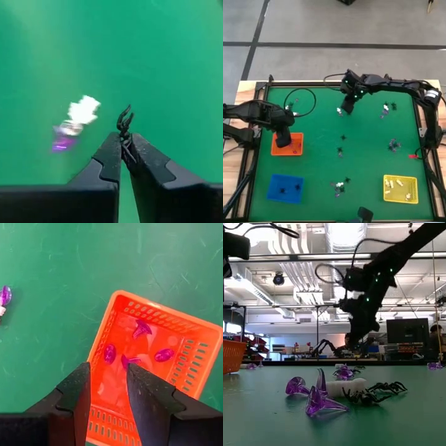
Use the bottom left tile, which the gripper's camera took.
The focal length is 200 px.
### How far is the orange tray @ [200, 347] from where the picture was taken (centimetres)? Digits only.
20.8

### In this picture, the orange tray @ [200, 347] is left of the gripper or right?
right

